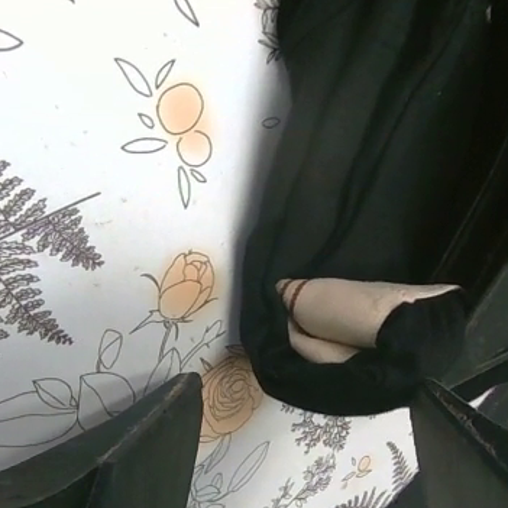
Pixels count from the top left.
Identify whether the black fabric near (x=381, y=44) is left or right of the gripper in the image.
Answer:
right
How far must the end effector move forward until its tips are level with the black fabric near (x=381, y=44), in meters? Roughly is fine.
Answer:
about 0.08 meters
